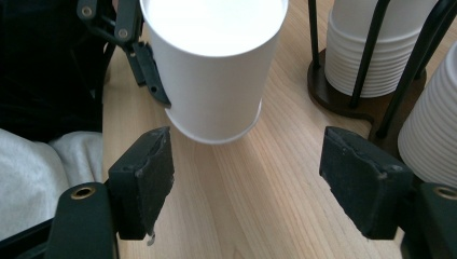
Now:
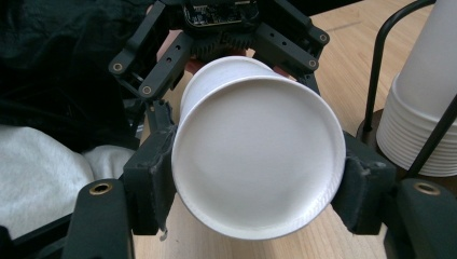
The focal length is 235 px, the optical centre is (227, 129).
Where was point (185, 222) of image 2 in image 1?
hidden
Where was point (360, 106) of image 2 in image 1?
[308, 47]
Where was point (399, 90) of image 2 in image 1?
[334, 19]
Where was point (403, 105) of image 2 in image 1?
[339, 33]
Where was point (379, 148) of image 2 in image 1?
[329, 82]
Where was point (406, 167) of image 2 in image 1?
[351, 94]
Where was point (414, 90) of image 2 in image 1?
[345, 16]
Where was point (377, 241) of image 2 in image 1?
hidden
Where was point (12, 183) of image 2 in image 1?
out of view
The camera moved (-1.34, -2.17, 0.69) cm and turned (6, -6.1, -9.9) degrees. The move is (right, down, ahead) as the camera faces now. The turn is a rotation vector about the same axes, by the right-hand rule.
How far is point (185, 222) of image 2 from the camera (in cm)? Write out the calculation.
Same point in image 1: hidden, so can't triangulate
Estimated depth ≈ 24.0 cm
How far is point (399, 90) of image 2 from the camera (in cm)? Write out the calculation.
Same point in image 1: (334, 19)
Lens distortion: small
With the camera's turn undone = (334, 19) rotated by (-6, 6.1, 9.9) degrees = (377, 64)
Parallax in y = 64 − 90 = -26 px
Pixels from centre = 64 − 129 = -65 px
Depth = (focal length × move down − pixels from centre × move ahead) / parallax = (235 × (-2.17) − (-65) × 0.69) / (-26) = (-509.95 − (-44.85)) / (-26) = -465.1 / (-26) = 17.9 cm
